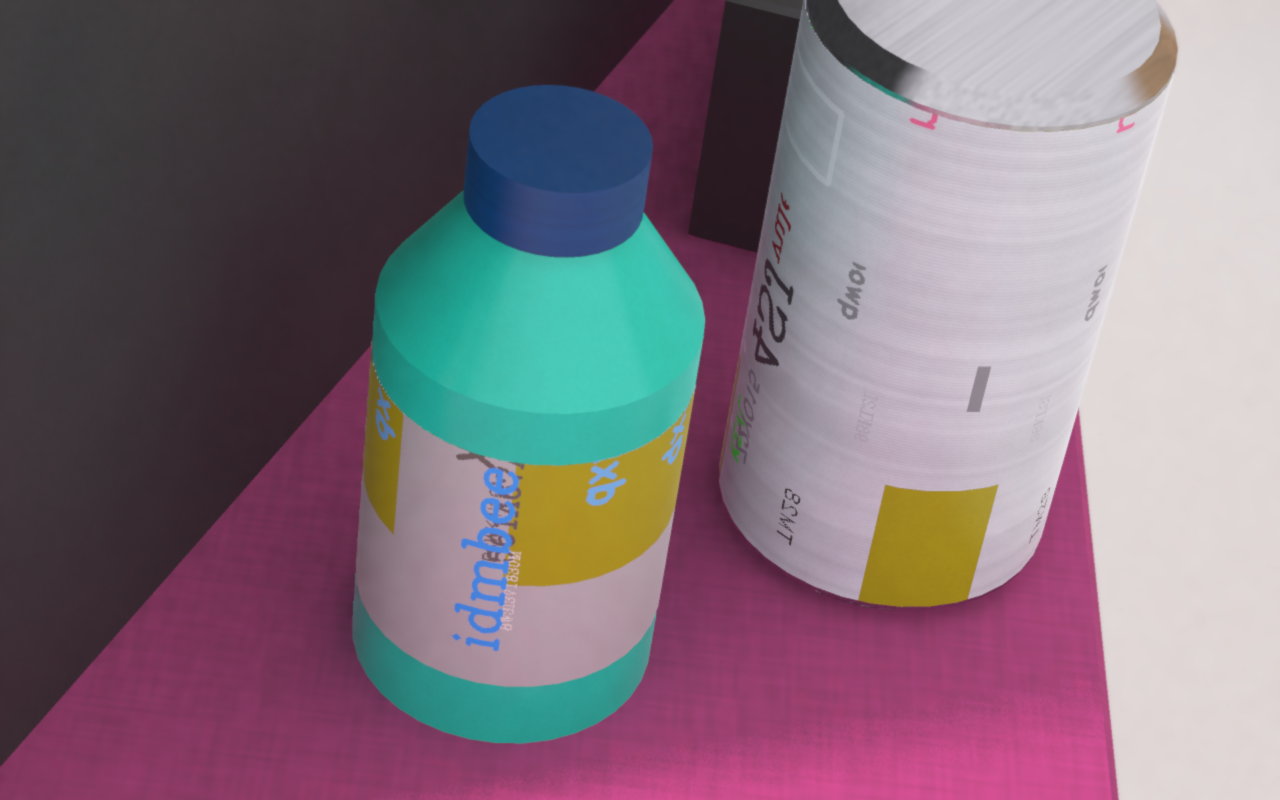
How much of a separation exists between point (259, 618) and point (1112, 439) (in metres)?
1.476

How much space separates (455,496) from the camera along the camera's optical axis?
0.473 m

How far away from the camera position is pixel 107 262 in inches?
18.11

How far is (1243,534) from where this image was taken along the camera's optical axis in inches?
74.33

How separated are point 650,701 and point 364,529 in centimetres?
6.4

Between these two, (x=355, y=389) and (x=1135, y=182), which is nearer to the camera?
(x=1135, y=182)

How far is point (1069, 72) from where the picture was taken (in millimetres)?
475

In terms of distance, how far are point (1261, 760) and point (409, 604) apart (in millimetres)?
1318

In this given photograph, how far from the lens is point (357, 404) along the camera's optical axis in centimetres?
57.5

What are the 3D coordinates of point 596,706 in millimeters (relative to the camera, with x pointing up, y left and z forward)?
(-56, 8, 512)

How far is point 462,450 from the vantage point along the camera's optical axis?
18.37 inches

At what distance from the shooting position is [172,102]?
0.461 m

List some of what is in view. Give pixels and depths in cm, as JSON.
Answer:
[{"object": "can", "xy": [935, 284], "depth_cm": 49.1}]

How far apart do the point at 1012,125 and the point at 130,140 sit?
0.145 meters

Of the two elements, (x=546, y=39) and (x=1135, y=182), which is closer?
(x=1135, y=182)

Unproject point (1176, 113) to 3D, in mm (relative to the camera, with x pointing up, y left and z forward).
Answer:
(231, -433, 2270)

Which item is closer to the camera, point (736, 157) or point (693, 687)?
point (693, 687)

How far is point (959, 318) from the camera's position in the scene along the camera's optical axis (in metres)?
0.495
